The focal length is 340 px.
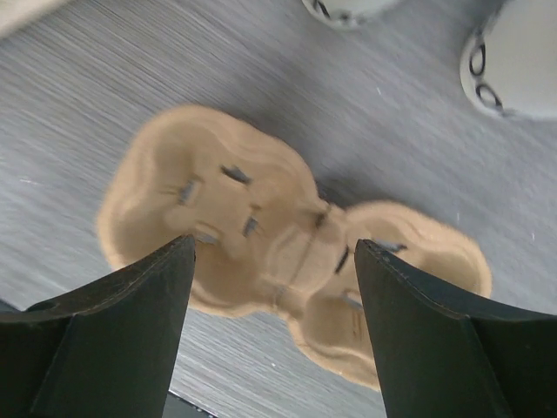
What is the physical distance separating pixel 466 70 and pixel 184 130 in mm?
169

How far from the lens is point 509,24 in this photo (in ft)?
0.52

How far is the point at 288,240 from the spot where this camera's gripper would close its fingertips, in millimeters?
35

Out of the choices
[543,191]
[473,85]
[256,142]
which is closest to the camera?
[256,142]

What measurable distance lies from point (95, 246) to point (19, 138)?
82mm

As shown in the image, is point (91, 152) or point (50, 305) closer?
point (50, 305)

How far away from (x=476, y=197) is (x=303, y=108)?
0.13 metres

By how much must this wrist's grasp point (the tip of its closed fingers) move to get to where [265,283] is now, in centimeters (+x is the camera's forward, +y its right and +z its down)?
(3.8, -0.5, 2.3)

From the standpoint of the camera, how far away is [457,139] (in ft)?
0.72

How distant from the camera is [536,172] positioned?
0.22 metres

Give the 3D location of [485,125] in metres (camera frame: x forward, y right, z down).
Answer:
(0.218, 0.133, -0.053)

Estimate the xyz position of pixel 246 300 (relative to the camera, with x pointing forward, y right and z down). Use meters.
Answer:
(0.188, -0.018, 0.050)

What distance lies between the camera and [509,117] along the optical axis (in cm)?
21.8

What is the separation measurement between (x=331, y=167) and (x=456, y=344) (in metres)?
0.16

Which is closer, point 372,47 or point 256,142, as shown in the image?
point 256,142

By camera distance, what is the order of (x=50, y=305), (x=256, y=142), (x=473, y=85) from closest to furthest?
(x=50, y=305) < (x=256, y=142) < (x=473, y=85)

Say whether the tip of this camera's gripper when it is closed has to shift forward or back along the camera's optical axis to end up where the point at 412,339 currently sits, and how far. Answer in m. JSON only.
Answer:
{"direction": "back", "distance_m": 0.060}

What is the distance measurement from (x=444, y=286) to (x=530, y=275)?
19.5 centimetres

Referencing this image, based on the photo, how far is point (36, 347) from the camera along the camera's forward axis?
54 mm

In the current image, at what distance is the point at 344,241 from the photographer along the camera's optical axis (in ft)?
0.61

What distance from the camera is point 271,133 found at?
0.22m

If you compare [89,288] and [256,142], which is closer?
[89,288]

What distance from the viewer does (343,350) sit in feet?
0.64

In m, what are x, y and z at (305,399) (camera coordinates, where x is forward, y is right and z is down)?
(0.246, 0.018, 0.139)

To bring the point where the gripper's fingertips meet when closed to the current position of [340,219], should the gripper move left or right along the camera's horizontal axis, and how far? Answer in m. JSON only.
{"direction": "right", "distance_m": 0.035}

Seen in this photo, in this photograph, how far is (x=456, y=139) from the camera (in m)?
0.22

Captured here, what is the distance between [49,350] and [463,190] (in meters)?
0.23
